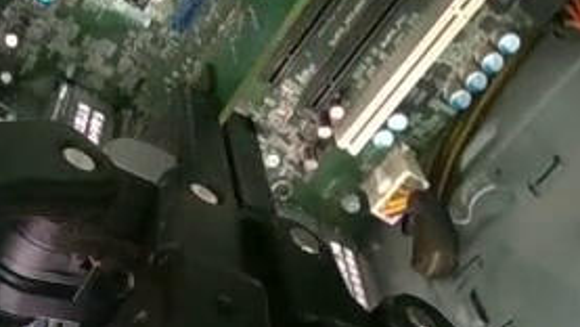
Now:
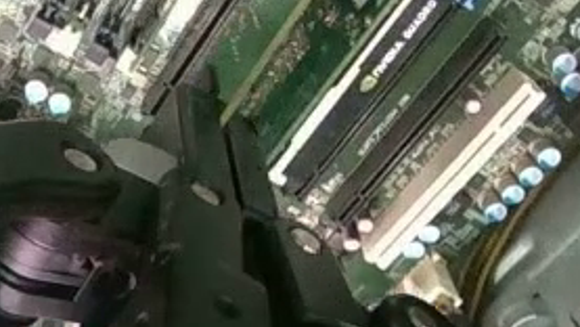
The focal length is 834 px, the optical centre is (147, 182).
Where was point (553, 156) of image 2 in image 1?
[513, 41]
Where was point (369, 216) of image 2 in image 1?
[340, 105]
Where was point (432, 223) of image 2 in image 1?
[399, 110]
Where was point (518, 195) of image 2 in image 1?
[481, 82]
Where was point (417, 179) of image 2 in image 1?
[385, 67]
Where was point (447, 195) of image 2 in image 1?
[412, 80]
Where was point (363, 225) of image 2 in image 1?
[334, 112]
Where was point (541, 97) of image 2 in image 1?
out of view
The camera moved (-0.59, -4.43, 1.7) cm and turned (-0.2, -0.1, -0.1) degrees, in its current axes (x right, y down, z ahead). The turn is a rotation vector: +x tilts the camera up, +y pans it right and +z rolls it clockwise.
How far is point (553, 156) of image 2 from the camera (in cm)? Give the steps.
In image 1: (513, 41)
Lens distortion: small
With the camera's turn undone = (513, 41) rotated by (0.2, 0.1, 0.1) degrees = (515, 39)
Disparity in y = 39 - 156 = -117 px
Pixels from centre = 39 - 182 = -143 px
Depth = (focal length * move down - pixels from centre * move ahead) / disparity = (834 * (-4.43) - (-143) * 1.7) / (-117) = (-3694.62 - (-243.1)) / (-117) = -3451.52 / (-117) = 29.5 cm
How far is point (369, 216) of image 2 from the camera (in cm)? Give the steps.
In image 1: (340, 105)
Lens distortion: small
With the camera's turn undone = (340, 105) rotated by (0.2, 0.1, 0.1) degrees = (342, 102)
Disparity in y = 102 - 216 = -114 px
Pixels from centre = 102 - 182 = -80 px
Depth = (focal length * move down - pixels from centre * move ahead) / disparity = (834 * (-4.43) - (-80) * 1.7) / (-114) = (-3694.62 - (-136)) / (-114) = -3558.62 / (-114) = 31.2 cm
